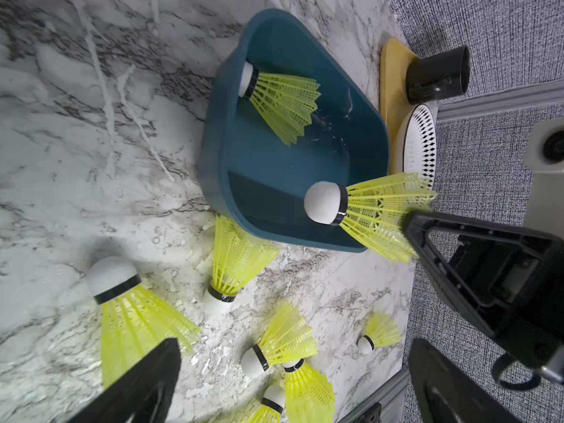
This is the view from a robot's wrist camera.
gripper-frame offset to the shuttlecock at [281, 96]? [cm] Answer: 0.7 centimeters left, 8.2 centimeters up, 16.7 centimeters forward
